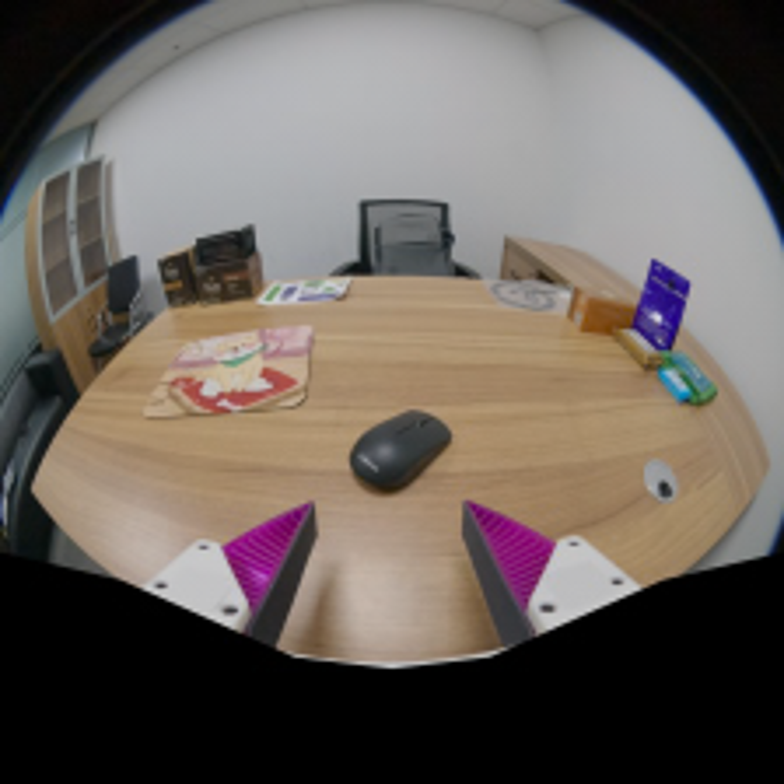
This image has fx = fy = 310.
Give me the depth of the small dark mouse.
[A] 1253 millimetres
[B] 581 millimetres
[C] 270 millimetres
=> C
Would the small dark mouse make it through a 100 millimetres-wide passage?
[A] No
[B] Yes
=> B
